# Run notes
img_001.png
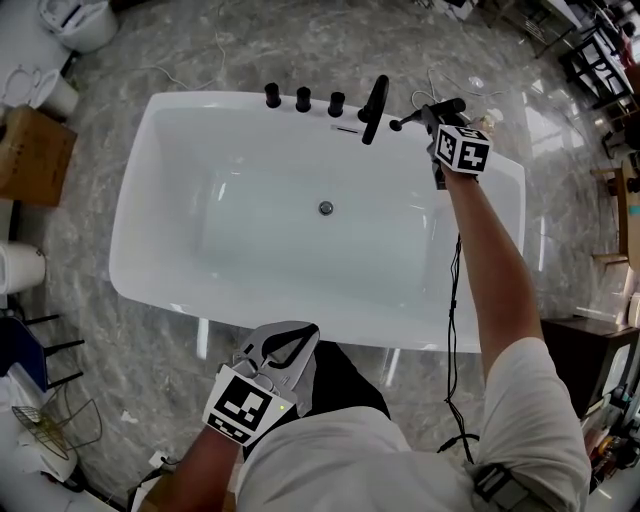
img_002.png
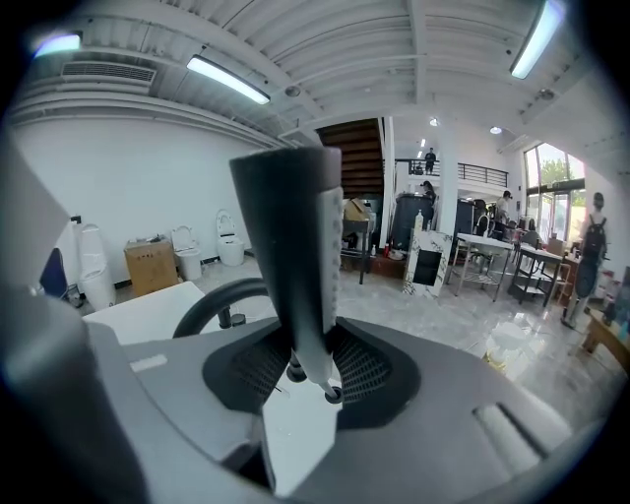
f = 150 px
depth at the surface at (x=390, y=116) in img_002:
1.88 m
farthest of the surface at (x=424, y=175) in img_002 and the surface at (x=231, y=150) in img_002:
the surface at (x=424, y=175) in img_002
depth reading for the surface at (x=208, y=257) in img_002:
2.53 m
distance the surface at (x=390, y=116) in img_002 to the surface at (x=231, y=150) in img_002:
3.07 m
